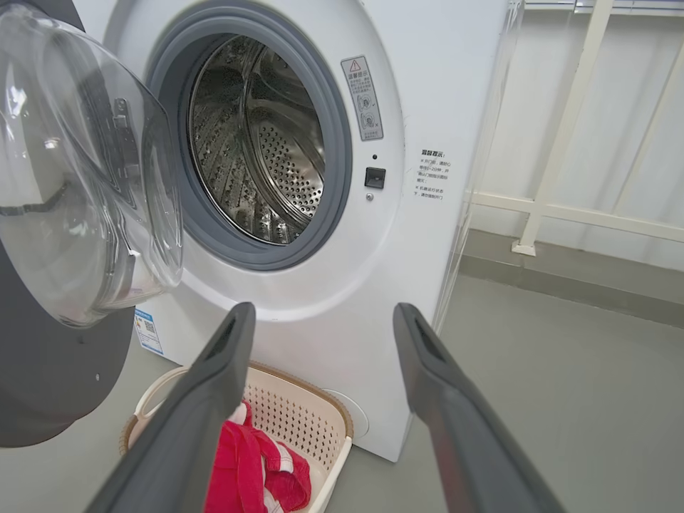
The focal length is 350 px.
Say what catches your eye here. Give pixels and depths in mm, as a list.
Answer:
- white railing (565, 121): 1100 mm

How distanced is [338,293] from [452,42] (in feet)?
0.990

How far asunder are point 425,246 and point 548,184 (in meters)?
0.985

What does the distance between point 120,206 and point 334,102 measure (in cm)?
24.3

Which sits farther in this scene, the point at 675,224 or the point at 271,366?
the point at 675,224

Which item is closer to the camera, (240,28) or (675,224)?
(240,28)

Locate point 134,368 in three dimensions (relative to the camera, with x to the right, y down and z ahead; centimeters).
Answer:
(-46.0, 24.5, 71.5)

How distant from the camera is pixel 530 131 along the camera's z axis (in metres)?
1.241

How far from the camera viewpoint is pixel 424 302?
42.0 centimetres

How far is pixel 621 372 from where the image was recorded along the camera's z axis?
838 millimetres

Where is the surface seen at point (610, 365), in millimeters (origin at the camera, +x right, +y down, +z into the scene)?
(647, 263, 863)

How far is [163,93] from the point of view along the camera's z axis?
19.09 inches

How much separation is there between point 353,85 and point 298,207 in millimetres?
529

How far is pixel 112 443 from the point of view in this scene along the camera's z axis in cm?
54.9

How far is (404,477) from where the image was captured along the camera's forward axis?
0.555 m

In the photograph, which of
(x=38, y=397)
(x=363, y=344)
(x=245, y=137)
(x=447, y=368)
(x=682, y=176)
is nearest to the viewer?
(x=447, y=368)

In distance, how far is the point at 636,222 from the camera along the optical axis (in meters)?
1.114

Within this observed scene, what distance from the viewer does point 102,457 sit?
528 mm
